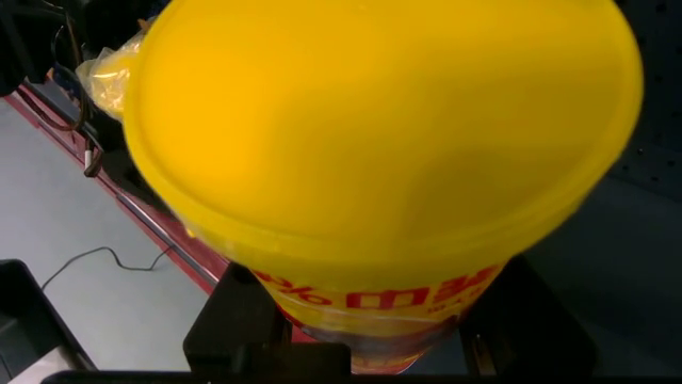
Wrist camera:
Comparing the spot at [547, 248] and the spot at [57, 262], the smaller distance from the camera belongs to the spot at [547, 248].
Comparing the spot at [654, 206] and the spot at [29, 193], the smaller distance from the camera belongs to the spot at [654, 206].
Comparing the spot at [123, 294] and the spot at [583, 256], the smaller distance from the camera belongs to the spot at [583, 256].
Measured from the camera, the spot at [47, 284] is 1.33 m away.
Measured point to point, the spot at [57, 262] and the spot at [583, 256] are 1.70 m apart.
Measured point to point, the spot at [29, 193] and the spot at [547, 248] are 1.92 m apart.
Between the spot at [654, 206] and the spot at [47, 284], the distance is 1.76 m.
